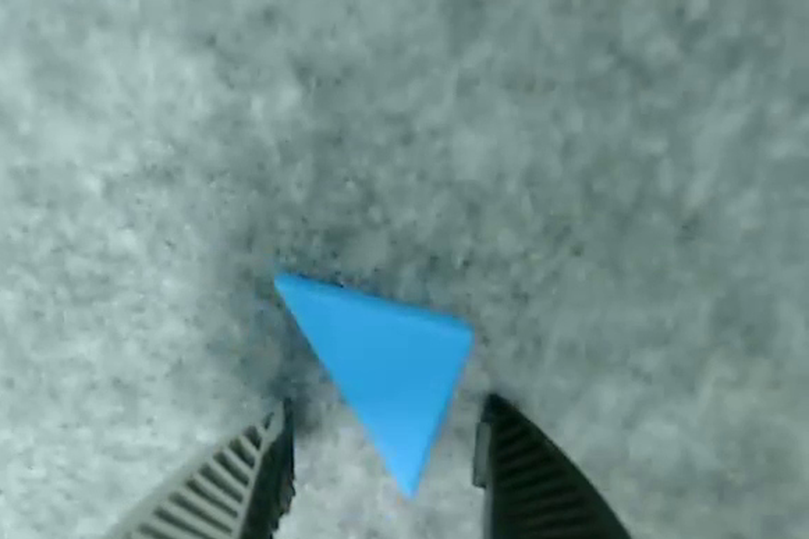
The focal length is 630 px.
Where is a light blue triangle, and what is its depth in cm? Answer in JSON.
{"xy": [389, 362], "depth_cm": 11.9}
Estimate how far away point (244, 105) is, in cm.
10.8
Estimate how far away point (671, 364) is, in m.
0.125
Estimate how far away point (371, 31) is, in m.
0.104
